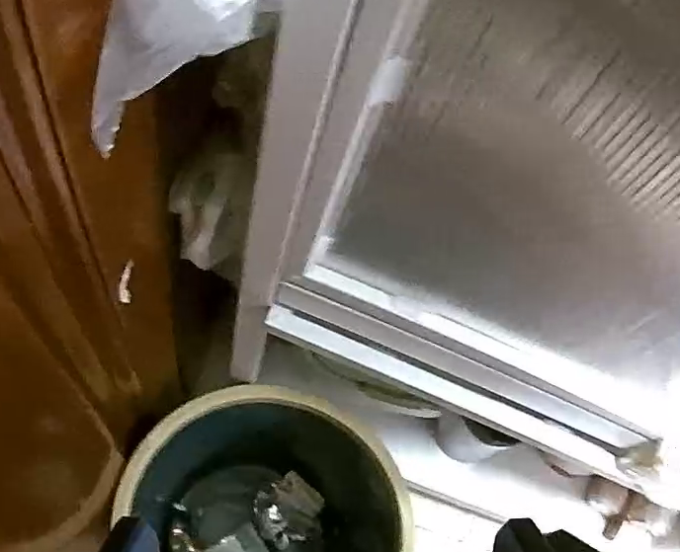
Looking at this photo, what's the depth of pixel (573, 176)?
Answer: 21.7 cm
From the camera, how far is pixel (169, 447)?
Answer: 47.6 cm
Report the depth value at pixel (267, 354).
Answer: 47.8 cm
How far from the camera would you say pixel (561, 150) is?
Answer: 20.9 cm
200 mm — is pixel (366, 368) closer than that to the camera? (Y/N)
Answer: N
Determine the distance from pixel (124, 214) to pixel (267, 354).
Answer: 25.0 cm
